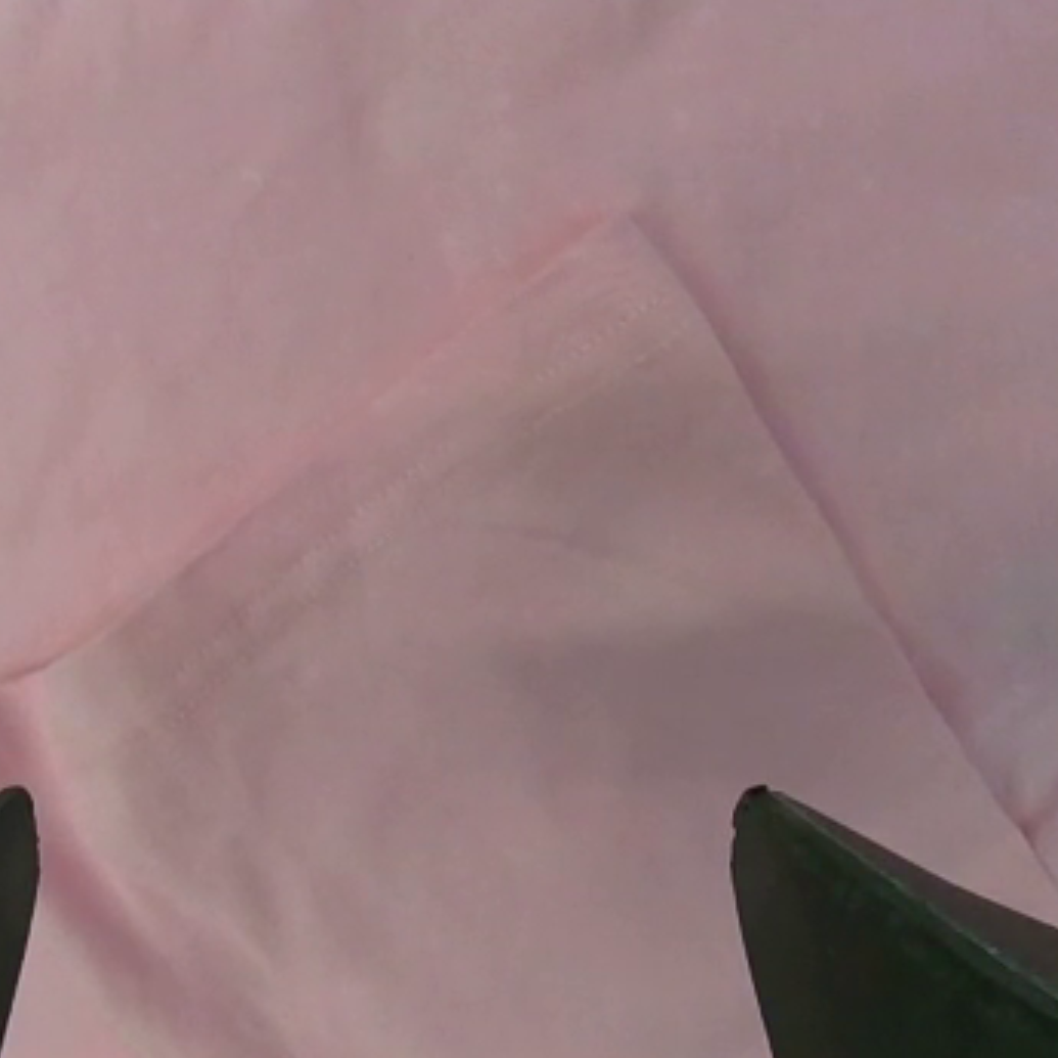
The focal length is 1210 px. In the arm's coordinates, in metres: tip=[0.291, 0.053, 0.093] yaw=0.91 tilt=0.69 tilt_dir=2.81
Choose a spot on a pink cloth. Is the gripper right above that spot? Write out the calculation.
Pink cloth: at (424, 406)
Going straight down, the gripper lands at: (501, 670)
Error right in the picture ~ -0.015 m
Error up in the picture ~ 0.048 m
Picture right, in the arm's axes = (cos(yaw), sin(yaw)) = (cos(0.91), sin(0.91)) = (0.614, 0.790)
Picture up, in the arm's axes = (-sin(yaw), cos(yaw)) = (-0.790, 0.614)
Move = error right * picture right + error up * picture up = -0.015 * (0.614, 0.790) + 0.048 * (-0.790, 0.614) = (-0.047, 0.018) m
Goal = tip + move = (0.291, 0.053) + (-0.047, 0.018) = (0.244, 0.071) m
Length of the move = sqrt((-0.047)**2 + 0.018**2) = 0.050 m
Lined up (within 0.02 m)? 0.050 >= 0.02, so no
